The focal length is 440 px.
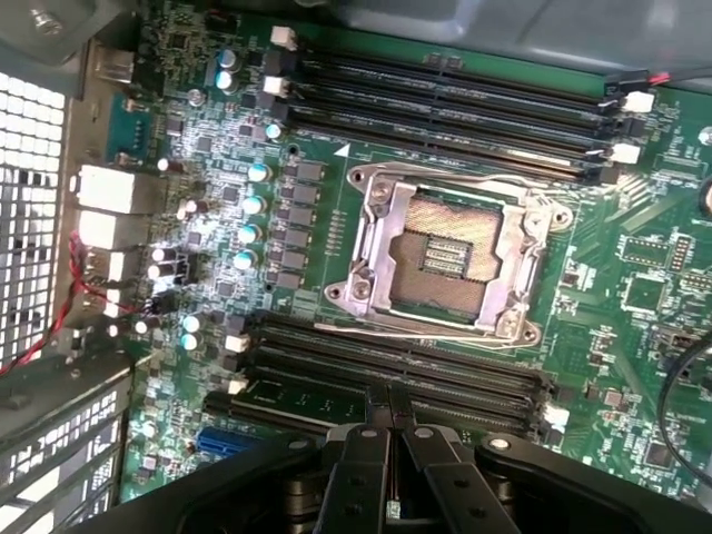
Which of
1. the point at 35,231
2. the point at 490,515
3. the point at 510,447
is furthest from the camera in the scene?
the point at 35,231

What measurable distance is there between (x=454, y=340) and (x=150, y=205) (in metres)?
0.156

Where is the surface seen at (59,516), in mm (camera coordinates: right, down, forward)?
(-132, 109, 194)

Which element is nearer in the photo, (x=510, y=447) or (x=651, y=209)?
(x=510, y=447)

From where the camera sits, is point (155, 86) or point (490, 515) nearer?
point (490, 515)

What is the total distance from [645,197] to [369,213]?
12.2 centimetres

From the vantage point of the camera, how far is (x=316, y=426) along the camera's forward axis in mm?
188

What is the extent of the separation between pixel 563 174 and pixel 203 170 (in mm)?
165

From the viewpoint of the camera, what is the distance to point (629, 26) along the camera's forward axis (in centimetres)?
14.7

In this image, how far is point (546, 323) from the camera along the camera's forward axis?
0.665ft

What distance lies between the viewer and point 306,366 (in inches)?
8.40

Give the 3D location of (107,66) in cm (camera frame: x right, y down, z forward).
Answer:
(-10.5, -8.7, 18.3)

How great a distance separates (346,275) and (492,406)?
3.65 inches

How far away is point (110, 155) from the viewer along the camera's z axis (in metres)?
0.201

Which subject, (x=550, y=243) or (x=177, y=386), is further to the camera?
(x=177, y=386)

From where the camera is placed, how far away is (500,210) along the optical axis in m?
0.196

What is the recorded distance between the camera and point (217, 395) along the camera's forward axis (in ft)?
0.719

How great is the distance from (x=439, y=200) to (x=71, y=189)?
15.9 centimetres

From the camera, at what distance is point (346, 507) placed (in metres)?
0.074

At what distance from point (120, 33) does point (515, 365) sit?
23.4 centimetres

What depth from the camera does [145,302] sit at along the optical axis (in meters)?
0.204

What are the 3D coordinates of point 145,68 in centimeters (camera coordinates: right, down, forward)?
(-9.3, -9.0, 19.2)

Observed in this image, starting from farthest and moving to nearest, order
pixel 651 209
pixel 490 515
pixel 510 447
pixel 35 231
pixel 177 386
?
1. pixel 177 386
2. pixel 651 209
3. pixel 35 231
4. pixel 510 447
5. pixel 490 515
